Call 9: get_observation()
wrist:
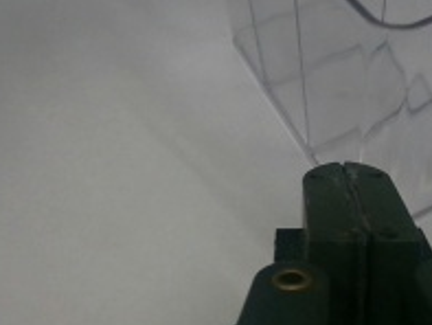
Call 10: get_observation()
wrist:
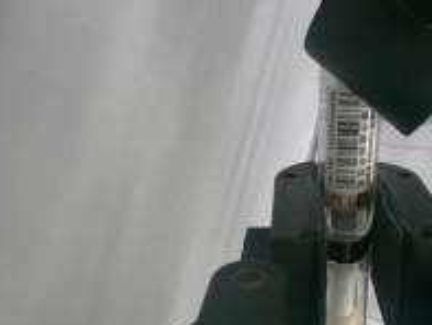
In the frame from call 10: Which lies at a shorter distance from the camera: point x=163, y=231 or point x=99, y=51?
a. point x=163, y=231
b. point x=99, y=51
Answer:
b. point x=99, y=51
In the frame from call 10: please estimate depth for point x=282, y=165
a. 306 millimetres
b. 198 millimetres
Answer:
b. 198 millimetres
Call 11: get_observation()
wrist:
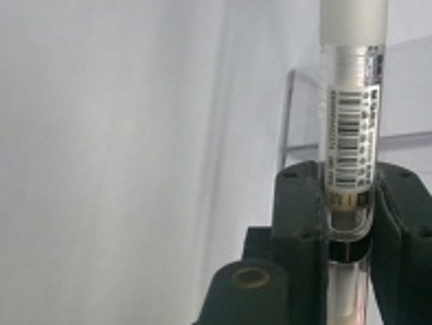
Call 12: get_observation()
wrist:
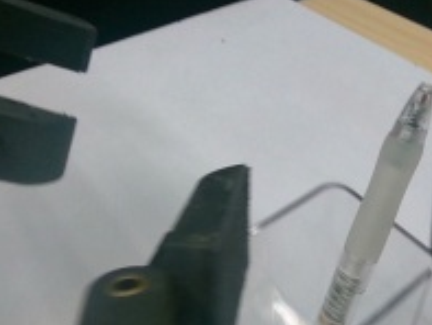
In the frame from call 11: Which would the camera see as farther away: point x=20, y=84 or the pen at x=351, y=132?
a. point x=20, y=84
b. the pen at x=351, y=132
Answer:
a. point x=20, y=84
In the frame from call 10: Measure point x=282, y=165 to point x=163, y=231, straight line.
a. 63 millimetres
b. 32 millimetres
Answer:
a. 63 millimetres
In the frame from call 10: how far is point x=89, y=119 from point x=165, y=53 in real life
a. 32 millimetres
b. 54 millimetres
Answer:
a. 32 millimetres
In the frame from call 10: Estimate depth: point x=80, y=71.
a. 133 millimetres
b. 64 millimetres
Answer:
a. 133 millimetres
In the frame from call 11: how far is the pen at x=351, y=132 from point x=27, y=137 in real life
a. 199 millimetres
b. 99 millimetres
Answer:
b. 99 millimetres
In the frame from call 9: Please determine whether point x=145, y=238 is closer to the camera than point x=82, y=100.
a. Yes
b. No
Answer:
a. Yes
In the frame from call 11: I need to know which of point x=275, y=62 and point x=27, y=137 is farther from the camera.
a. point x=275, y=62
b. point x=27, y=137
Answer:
a. point x=275, y=62
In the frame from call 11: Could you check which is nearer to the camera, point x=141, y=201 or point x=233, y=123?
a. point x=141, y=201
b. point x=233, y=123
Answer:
a. point x=141, y=201
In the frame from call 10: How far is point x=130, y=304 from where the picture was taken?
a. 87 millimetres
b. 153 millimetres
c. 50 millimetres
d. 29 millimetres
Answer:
b. 153 millimetres
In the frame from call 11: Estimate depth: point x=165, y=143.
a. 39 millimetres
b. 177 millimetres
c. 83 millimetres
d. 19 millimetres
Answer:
b. 177 millimetres
